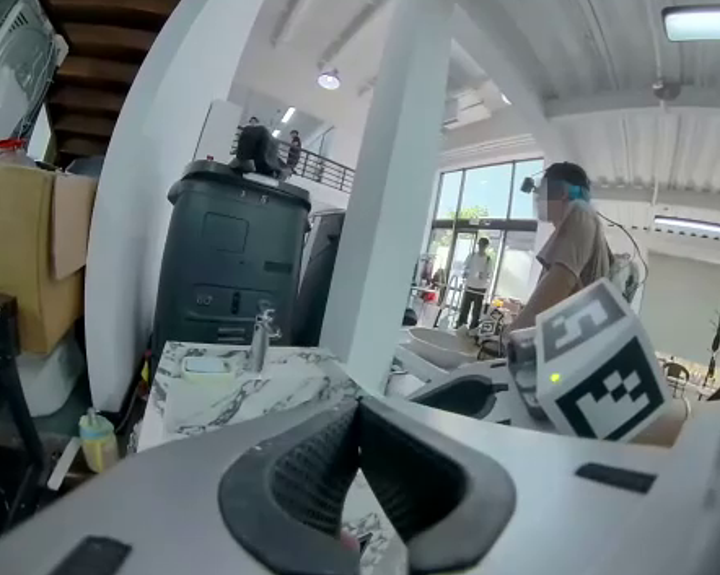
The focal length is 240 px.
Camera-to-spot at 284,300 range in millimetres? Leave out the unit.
971
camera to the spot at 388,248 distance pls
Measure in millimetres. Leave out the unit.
800
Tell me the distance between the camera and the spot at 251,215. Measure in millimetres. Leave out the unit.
825
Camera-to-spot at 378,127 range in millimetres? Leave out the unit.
815
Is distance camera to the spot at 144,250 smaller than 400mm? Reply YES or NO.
NO
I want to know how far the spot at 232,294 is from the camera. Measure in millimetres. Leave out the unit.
835
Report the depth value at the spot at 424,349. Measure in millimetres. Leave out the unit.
942
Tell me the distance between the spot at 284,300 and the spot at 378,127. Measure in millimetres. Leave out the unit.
767
